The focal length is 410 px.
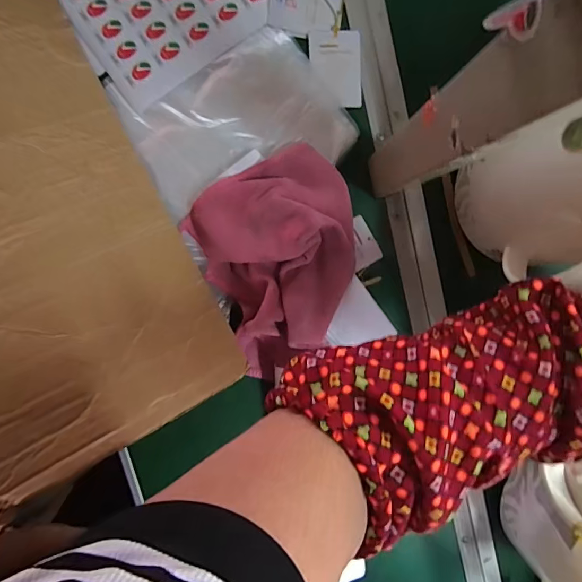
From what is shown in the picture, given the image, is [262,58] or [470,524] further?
[470,524]

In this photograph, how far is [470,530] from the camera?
18.74 inches

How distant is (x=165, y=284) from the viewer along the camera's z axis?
0.399 m

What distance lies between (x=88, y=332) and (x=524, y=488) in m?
0.478

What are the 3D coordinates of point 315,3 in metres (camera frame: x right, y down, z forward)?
(0.026, -0.286, 0.400)

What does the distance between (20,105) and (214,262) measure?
218 mm

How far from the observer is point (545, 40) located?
137mm

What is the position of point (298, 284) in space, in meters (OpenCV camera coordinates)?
(0.009, -0.007, 0.403)

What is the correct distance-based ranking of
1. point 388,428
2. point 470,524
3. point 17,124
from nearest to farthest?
point 388,428 → point 17,124 → point 470,524

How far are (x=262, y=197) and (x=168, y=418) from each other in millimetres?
222

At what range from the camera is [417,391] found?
0.226 m

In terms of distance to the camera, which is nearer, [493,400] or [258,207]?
[493,400]

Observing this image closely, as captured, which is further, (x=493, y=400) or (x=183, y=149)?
(x=183, y=149)

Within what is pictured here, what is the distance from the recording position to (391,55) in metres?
0.409

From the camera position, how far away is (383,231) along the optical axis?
435 millimetres

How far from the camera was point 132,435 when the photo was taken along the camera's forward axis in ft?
1.188

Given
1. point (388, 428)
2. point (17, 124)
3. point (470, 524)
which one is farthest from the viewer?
point (470, 524)

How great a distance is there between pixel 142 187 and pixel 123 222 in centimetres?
4.1

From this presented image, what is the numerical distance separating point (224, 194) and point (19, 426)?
0.843ft

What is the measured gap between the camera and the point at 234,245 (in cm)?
39.7

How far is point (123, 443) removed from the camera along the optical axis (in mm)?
358

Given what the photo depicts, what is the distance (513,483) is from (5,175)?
0.602 m

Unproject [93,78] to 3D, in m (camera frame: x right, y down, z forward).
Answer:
(-0.191, -0.207, 0.405)
